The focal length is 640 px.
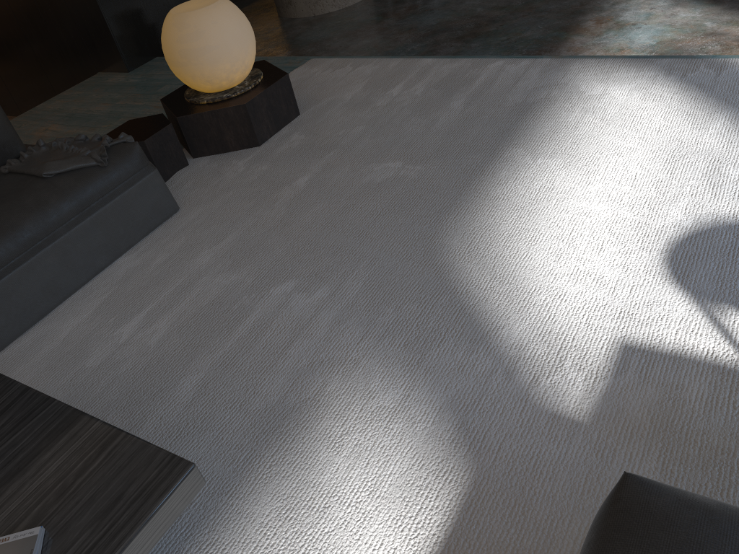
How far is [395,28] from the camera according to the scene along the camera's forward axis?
580 cm

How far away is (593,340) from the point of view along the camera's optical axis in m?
1.75

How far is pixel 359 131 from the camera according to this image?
3111 mm

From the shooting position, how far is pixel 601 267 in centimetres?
198

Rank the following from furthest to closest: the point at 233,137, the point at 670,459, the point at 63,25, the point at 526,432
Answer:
the point at 63,25 > the point at 233,137 > the point at 526,432 > the point at 670,459

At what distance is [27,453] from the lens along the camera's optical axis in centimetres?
141

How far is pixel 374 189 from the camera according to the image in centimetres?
264

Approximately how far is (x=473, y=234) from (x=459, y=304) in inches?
14.7

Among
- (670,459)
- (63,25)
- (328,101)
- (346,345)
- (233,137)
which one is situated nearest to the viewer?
(670,459)

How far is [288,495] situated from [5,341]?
1.35 meters

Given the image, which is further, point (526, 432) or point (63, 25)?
point (63, 25)

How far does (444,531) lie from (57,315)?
1.71 meters

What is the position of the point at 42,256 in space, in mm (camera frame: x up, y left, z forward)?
(76, 1205, 2357)

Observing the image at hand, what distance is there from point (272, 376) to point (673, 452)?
3.55 ft

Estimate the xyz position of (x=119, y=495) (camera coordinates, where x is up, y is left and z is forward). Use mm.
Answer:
(-433, 496, 1269)

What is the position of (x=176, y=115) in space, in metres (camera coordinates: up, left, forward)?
(0.80, 0.95, 3.16)

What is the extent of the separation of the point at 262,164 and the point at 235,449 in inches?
66.4

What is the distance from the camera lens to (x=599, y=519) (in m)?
1.02

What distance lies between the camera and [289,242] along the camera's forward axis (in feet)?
8.09

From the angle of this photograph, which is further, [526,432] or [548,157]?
[548,157]

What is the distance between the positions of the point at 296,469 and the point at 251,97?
6.83 ft

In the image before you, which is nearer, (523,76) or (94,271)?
(94,271)

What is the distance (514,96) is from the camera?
3083mm
